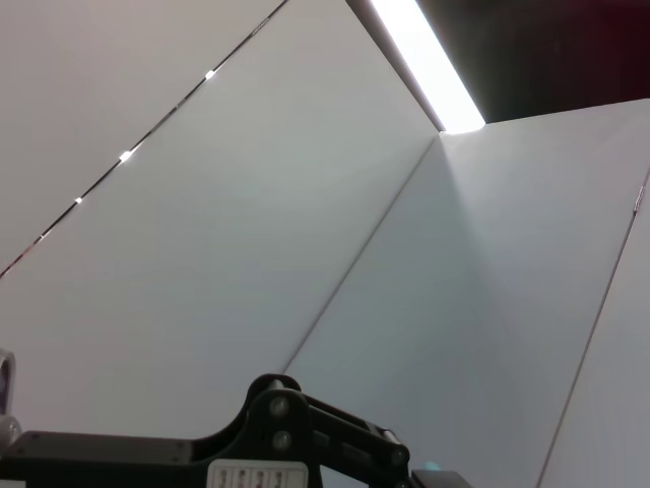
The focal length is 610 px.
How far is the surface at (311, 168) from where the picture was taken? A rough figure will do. 38 inches
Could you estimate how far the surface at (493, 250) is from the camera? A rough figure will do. 32 inches
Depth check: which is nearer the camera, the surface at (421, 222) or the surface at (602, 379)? The surface at (602, 379)
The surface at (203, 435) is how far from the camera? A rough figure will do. 32 inches
